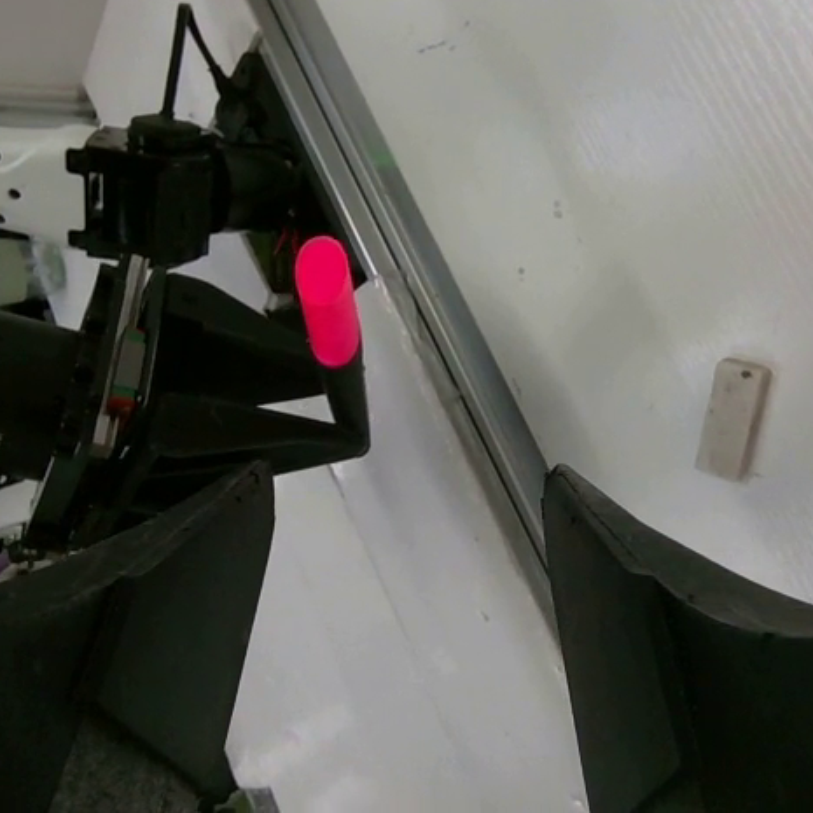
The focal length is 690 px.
**What's the real length of the eraser at pixel x=733, y=416, longest dimension?
[A] 3.9 centimeters
[B] 5.5 centimeters**
B

